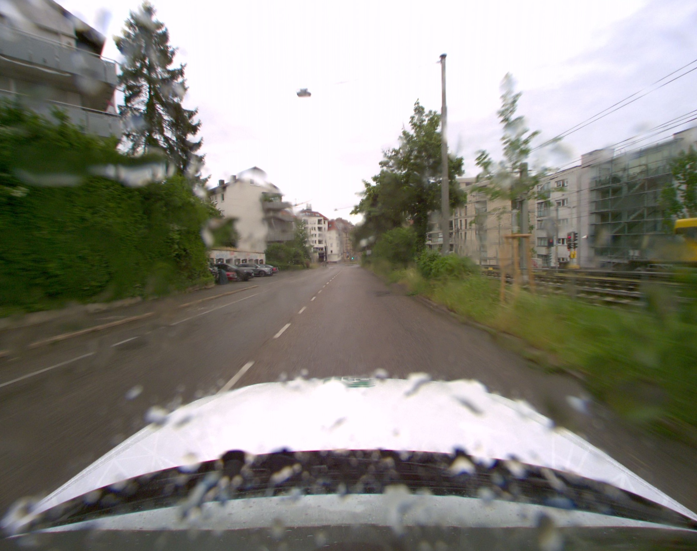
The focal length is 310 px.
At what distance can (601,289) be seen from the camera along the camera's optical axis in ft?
17.8

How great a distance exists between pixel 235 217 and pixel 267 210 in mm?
6132

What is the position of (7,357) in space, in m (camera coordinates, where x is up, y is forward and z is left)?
(-1.50, 5.83, 6.37)

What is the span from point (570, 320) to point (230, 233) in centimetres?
4570

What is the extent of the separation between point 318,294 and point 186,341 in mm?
8042

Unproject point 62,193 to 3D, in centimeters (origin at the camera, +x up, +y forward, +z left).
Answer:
(241, 899, 845)

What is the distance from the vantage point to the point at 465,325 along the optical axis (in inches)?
282

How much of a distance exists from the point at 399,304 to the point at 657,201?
3511 centimetres

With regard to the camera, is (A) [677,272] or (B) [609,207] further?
(B) [609,207]

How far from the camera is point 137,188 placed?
40.9ft

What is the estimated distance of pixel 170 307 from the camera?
37.2ft

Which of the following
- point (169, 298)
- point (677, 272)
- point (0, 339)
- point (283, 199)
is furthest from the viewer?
point (283, 199)

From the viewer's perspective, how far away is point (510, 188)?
292 inches

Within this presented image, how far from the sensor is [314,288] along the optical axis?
17296 mm

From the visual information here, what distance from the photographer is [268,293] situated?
1578cm

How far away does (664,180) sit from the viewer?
3071cm

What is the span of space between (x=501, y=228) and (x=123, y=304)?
60162 millimetres

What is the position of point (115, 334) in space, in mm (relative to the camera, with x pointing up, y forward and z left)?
(-1376, 7461, 5567)

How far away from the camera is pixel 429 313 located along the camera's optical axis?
344 inches

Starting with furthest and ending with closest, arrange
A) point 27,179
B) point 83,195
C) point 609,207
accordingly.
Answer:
point 609,207, point 83,195, point 27,179

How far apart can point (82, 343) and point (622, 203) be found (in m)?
46.1

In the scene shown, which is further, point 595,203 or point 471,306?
point 595,203

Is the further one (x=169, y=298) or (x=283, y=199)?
(x=283, y=199)
